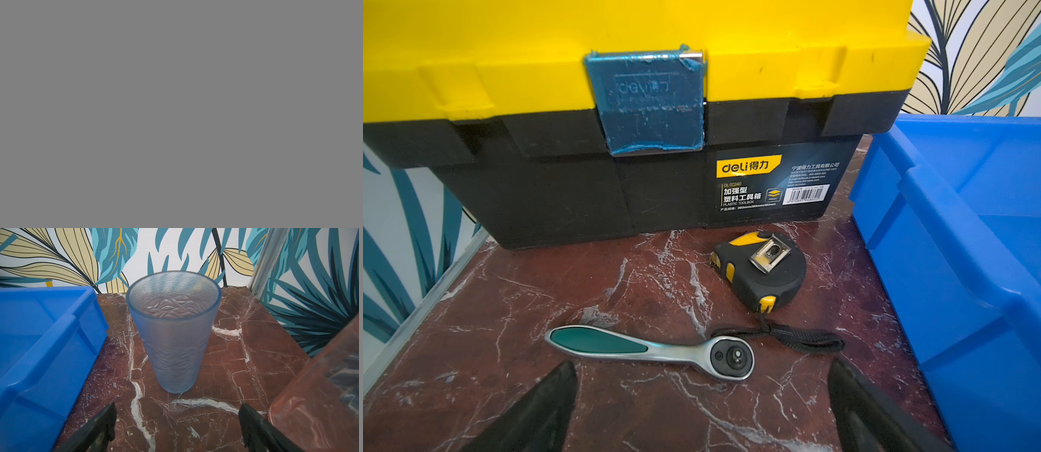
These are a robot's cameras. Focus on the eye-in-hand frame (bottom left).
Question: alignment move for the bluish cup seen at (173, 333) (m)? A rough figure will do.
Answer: left: 0.00 m, up: 0.05 m

